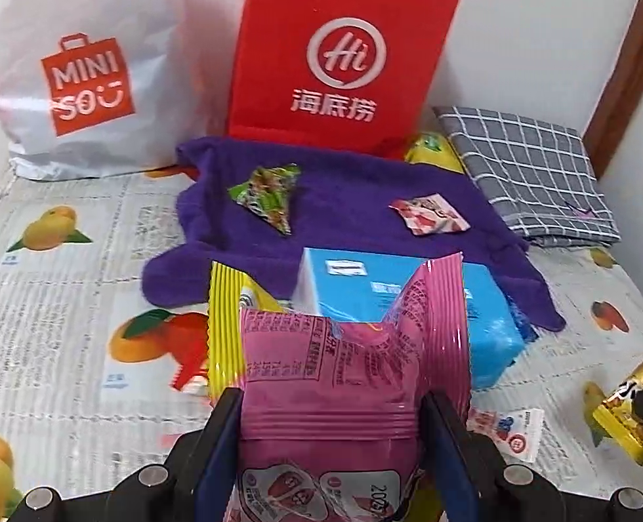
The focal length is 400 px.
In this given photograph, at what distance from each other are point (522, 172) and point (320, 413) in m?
0.576

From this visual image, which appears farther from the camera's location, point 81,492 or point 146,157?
point 146,157

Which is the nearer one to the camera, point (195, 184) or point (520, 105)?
point (195, 184)

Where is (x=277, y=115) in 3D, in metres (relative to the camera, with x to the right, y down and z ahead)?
(-0.051, -0.166, 0.437)

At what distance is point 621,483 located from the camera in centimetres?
23.1

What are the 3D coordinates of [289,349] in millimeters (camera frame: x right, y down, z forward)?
(-9, 24, 109)

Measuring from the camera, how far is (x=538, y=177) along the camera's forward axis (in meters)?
0.562

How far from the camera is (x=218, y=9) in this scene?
17.12 inches

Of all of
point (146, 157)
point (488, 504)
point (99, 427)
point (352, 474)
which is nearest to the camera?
point (488, 504)

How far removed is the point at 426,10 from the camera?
373mm

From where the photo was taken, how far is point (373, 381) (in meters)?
0.104

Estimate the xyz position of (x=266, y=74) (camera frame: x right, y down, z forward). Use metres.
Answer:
(-0.060, -0.202, 0.400)

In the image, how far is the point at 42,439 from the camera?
184 millimetres

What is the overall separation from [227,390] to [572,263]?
1.768 ft

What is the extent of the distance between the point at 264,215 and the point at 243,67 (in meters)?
0.169

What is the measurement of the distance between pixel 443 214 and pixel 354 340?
1.148 ft

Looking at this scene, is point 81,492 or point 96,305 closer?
point 81,492

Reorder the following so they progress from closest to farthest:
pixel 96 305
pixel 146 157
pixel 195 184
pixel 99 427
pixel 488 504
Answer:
pixel 488 504 < pixel 99 427 < pixel 96 305 < pixel 195 184 < pixel 146 157

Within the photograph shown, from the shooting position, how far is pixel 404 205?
17.61 inches

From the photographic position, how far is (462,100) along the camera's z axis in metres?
0.598

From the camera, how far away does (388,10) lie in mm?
367

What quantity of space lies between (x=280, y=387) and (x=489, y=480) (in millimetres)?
57

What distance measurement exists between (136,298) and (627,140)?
0.872 metres
